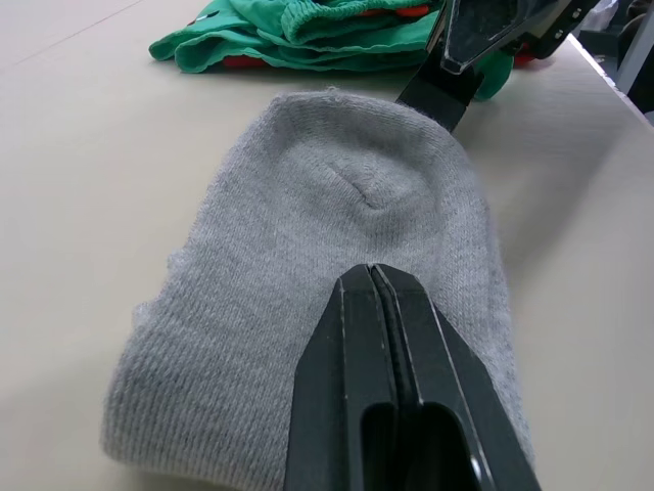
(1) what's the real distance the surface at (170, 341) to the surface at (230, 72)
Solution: 24 cm.
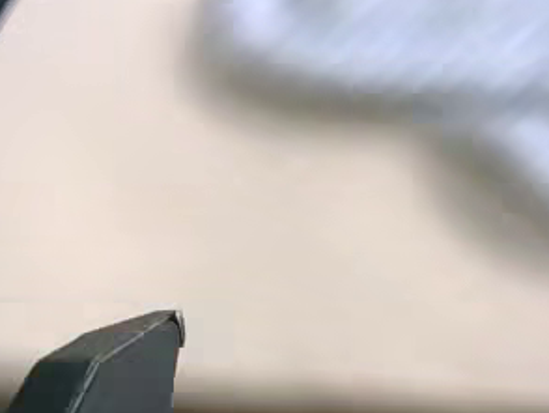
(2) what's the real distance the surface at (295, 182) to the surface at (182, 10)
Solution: 10 cm.
